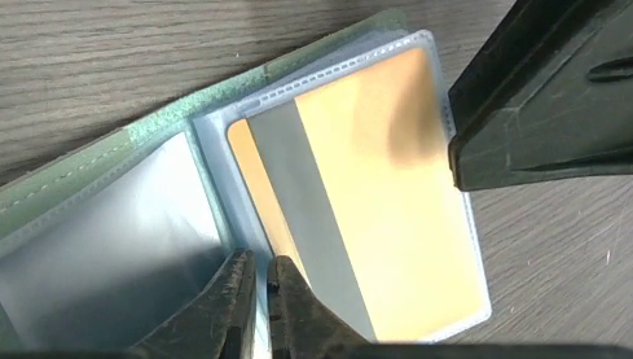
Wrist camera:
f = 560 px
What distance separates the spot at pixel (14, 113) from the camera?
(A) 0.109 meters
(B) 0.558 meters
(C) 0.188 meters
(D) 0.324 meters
A
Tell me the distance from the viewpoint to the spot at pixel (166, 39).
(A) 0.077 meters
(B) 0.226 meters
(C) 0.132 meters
C
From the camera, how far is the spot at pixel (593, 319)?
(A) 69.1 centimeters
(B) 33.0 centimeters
B
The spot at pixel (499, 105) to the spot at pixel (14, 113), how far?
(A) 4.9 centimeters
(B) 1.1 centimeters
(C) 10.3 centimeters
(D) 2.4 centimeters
C
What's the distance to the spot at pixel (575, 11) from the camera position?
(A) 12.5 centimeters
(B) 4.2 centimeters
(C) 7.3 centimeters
A
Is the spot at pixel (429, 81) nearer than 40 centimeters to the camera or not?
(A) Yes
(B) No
A
